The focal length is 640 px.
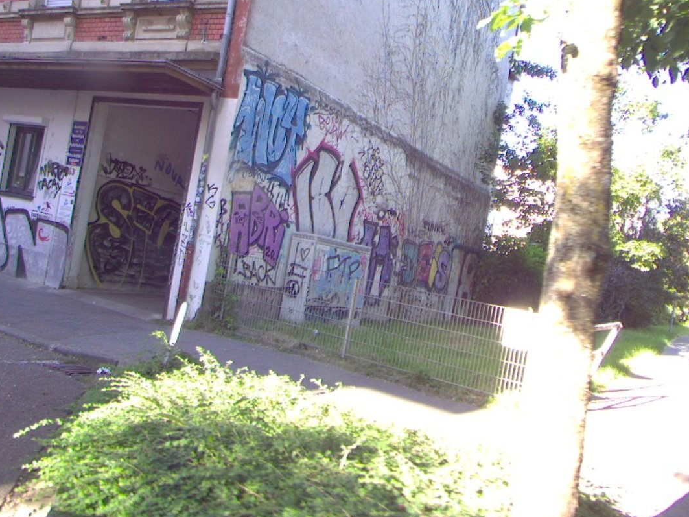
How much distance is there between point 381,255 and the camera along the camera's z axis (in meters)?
14.3

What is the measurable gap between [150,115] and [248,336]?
5.41m

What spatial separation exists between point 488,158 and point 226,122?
30.9 ft

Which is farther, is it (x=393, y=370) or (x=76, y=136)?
(x=76, y=136)

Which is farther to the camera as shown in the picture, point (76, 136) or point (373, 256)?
point (373, 256)

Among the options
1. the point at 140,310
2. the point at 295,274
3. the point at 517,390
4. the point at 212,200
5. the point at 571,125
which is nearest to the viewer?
the point at 571,125

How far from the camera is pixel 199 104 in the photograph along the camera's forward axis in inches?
399

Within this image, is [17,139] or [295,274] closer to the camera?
[295,274]

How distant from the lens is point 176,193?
1334 cm

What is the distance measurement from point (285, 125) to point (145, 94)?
2.30 meters

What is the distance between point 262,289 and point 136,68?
11.5 ft

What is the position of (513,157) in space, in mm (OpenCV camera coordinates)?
(4607, -2648, 17150)

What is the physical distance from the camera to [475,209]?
18.7 meters

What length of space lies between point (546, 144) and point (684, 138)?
6.11 m

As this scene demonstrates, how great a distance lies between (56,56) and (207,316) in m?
5.69

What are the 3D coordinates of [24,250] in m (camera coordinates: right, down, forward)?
(-5.83, -0.14, 12.02)

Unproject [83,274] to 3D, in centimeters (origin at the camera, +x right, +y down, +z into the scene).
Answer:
(-469, 28, 1185)

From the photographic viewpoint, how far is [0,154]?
499 inches

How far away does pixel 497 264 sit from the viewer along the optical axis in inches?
752

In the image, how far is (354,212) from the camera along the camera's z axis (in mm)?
13091

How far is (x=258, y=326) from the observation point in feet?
31.8

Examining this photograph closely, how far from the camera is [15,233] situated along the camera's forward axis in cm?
1220

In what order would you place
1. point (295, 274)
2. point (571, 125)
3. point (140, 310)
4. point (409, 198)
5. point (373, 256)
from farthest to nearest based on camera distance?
point (409, 198), point (373, 256), point (295, 274), point (140, 310), point (571, 125)
